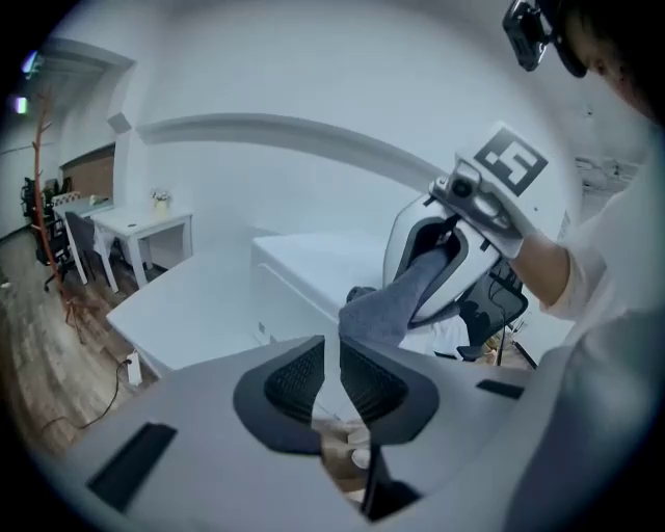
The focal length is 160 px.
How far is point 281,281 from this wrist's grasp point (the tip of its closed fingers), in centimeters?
16.4

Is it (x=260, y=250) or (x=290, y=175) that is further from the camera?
(x=290, y=175)

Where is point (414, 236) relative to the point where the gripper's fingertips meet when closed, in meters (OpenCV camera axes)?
(0.072, -0.080, 0.031)

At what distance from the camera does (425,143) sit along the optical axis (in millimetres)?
718

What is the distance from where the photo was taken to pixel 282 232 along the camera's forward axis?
3.603 feet

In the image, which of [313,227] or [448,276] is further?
[313,227]

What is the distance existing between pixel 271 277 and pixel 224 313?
275 millimetres

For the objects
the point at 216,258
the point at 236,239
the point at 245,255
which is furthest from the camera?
the point at 236,239

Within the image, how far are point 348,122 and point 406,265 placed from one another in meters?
0.961

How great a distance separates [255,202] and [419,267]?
1.164 meters

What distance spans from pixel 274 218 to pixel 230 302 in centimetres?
77.4

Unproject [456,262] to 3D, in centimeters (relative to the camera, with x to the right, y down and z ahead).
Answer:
(11.2, -0.1, 12.0)

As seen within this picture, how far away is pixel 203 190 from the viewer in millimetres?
948

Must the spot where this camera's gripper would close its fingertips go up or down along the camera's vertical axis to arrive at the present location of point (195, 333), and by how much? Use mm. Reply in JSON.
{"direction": "down", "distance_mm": 121}

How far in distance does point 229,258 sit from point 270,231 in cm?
49.3

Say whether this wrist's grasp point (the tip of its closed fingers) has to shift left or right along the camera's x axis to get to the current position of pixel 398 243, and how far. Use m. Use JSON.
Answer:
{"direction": "right", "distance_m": 0.058}

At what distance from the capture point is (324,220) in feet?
3.515

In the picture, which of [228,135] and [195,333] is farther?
[228,135]

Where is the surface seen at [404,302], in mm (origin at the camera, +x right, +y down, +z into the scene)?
(55, 30, 112)

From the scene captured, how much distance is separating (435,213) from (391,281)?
82mm

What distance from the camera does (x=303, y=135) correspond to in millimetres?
840

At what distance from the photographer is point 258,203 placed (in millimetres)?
1010

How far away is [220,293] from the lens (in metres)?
0.451

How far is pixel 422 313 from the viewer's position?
0.392 ft

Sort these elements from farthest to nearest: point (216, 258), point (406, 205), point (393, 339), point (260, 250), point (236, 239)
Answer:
point (406, 205), point (236, 239), point (216, 258), point (260, 250), point (393, 339)

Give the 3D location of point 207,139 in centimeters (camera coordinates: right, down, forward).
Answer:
(-92.8, -92.5, 79.2)

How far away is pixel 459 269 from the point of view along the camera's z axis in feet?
0.383
